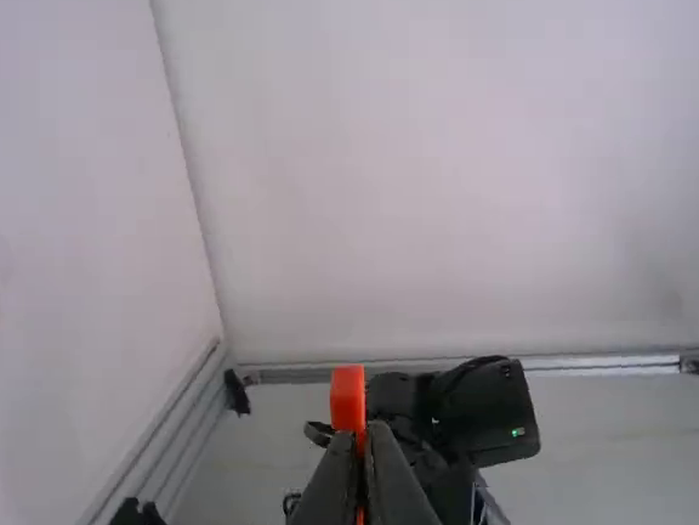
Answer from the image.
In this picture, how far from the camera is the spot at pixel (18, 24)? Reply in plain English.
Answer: 0.548 m.
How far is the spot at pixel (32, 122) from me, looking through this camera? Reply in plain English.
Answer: Roughly 0.554 m from the viewpoint.
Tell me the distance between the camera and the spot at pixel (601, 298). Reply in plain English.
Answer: I'd estimate 0.923 m.
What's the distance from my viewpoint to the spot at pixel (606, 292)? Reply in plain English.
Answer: That's 0.917 m.
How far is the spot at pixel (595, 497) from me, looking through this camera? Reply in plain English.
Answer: Approximately 0.755 m.
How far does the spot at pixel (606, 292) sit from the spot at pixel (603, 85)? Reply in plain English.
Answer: Around 0.385 m.
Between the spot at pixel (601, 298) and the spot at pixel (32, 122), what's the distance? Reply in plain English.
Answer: Somewhere around 0.969 m.
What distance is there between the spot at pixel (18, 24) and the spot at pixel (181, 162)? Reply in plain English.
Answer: Somewhere around 0.376 m.
